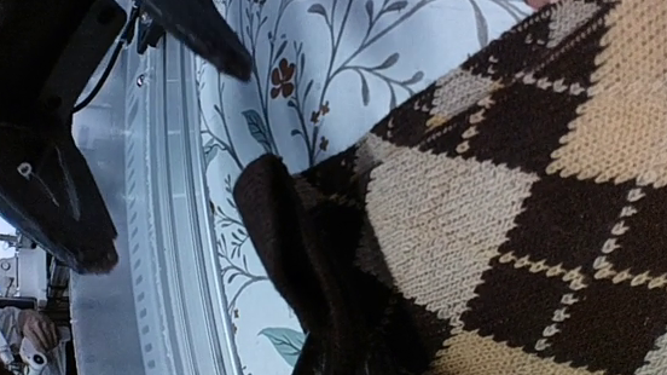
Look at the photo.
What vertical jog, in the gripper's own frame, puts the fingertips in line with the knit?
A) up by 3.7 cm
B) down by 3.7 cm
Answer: A)
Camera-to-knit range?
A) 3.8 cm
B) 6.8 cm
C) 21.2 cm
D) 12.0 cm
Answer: B)
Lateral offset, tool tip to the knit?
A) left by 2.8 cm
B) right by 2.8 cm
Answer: B)
